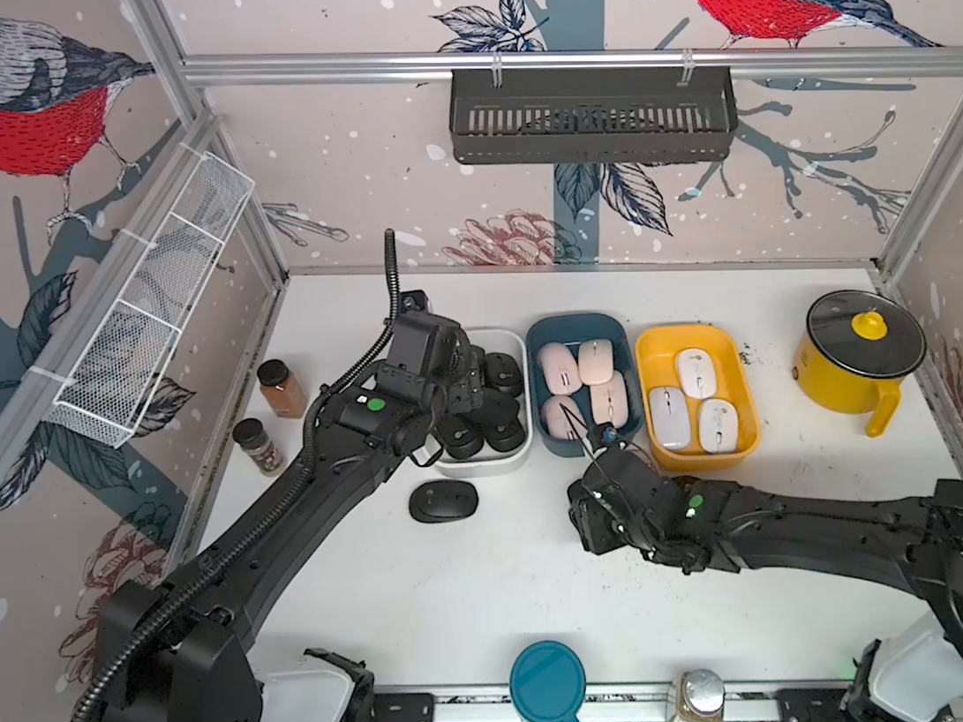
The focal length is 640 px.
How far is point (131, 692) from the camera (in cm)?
42.5
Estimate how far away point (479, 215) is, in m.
1.196
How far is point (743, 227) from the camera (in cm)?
121.7
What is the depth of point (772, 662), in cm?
79.4
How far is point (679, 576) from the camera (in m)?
0.870
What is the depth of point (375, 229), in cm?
121.7
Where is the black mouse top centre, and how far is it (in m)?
(503, 432), 0.972 m
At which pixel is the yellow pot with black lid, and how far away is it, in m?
(853, 351), 0.960 m
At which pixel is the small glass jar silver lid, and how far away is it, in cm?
(702, 693), 67.4 cm
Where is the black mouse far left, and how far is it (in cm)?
(431, 500), 90.4 cm
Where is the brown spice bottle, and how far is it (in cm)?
(287, 394), 97.8 cm
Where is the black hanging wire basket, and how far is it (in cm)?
(561, 116), 106.9 cm
